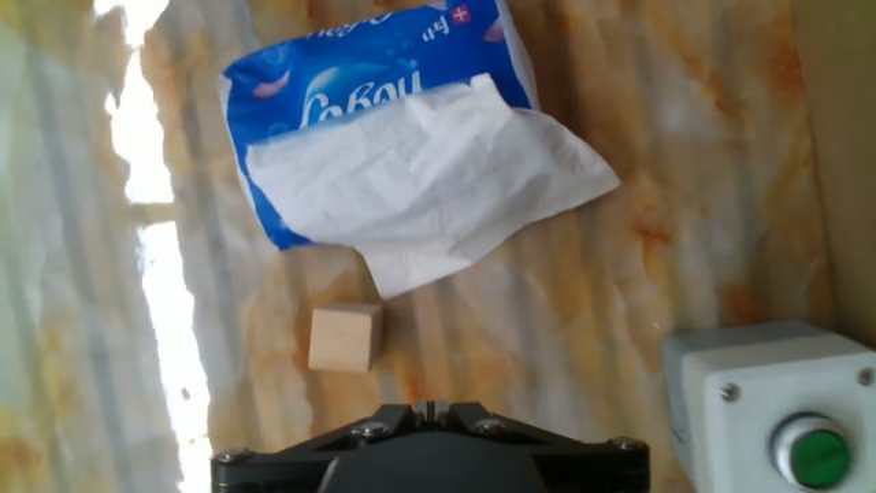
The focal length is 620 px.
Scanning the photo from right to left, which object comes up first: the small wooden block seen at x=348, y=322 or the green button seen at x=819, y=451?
the green button
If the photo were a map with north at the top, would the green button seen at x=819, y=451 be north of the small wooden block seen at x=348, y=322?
no
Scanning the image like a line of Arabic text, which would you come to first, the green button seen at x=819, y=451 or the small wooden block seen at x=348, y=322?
the green button
